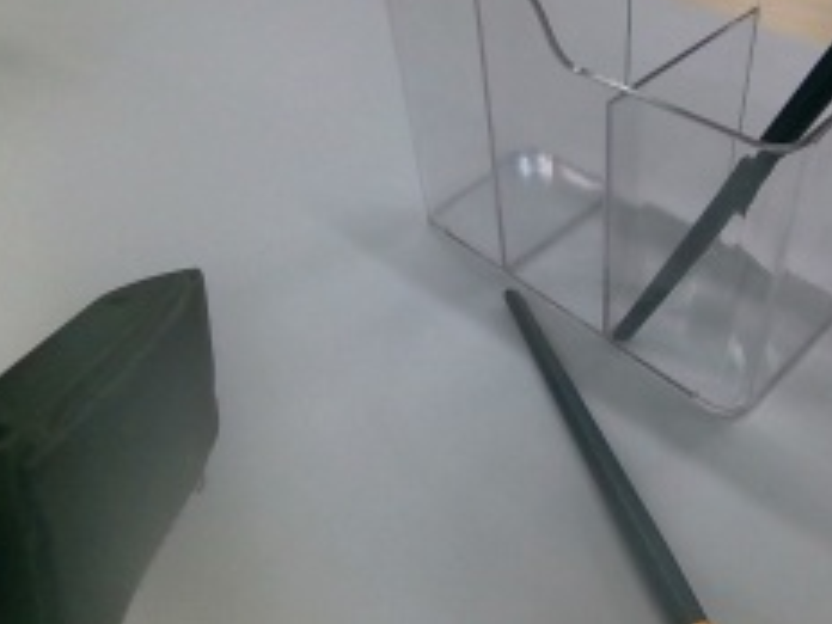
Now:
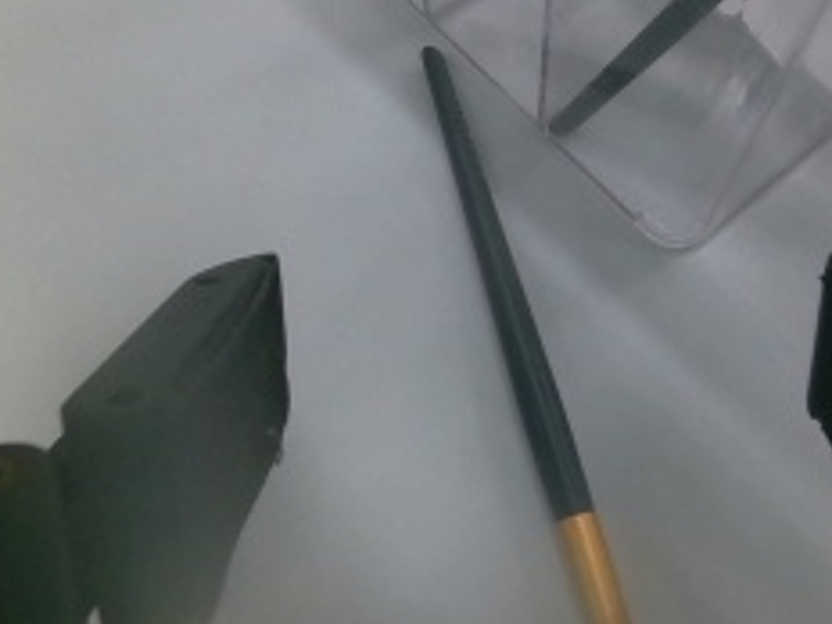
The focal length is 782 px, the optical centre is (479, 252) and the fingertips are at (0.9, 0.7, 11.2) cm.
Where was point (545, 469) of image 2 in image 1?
[657, 592]
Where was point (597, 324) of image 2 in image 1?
[678, 478]
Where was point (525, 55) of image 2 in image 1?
[588, 288]
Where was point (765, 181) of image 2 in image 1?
[789, 358]
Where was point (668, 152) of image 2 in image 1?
[708, 344]
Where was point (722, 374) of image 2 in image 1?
[791, 507]
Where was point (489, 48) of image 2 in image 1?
[558, 286]
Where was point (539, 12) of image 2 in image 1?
[597, 252]
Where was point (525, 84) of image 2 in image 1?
[590, 308]
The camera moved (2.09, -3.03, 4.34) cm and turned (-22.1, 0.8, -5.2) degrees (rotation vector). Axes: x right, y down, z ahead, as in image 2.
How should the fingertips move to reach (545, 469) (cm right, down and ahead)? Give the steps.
Same point in image 1: (657, 592)
Lens distortion: small
Corrected for the turn = (657, 592) rotated by (22.1, -0.8, 5.2) degrees = (615, 284)
Disparity in y = 284 - 469 = -185 px
Pixels from centre = 284 - 252 = 32 px
Depth = (focal length * move down - pixels from centre * move ahead) / disparity = (782 * (-3.03) - 32 * 4.34) / (-185) = (-2369.46 - 138.88) / (-185) = -2508.34 / (-185) = 13.6 cm
Right of the camera = (x - centre x) * depth / focal length = (545 - 479) * 13.6 / 782 = 1.1 cm
Down from the camera = (y - centre y) * depth / focal length = (469 - 252) * 13.6 / 782 = 3.8 cm
From the fingertips = (right, down, depth) - fingertips = (1.1, 3.8, 13.6) - (0.9, 0.7, 11.2) = (0.2, 3.1, 2.4) cm
Is that point where the fingertips would close? no
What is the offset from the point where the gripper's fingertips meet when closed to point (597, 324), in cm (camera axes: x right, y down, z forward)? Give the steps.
Same point in image 1: (678, 478)
Lens distortion: small
Corrected for the turn = (678, 478) rotated by (22.1, -0.8, 5.2) degrees = (652, 186)
Disparity in y = 186 - 324 = -138 px
Pixels from centre = 186 - 252 = -66 px
Depth = (focal length * move down - pixels from centre * move ahead) / disparity = (782 * (-3.03) - (-66) * 4.34) / (-138) = (-2369.46 - (-286.44)) / (-138) = -2083.02 / (-138) = 15.1 cm
Right of the camera = (x - centre x) * depth / focal length = (597 - 479) * 15.1 / 782 = 2.3 cm
Down from the camera = (y - centre y) * depth / focal length = (324 - 252) * 15.1 / 782 = 1.4 cm
From the fingertips = (right, down, depth) - fingertips = (2.3, 1.4, 15.1) - (0.9, 0.7, 11.2) = (1.4, 0.7, 3.9) cm
Is that point where the fingertips would close? no
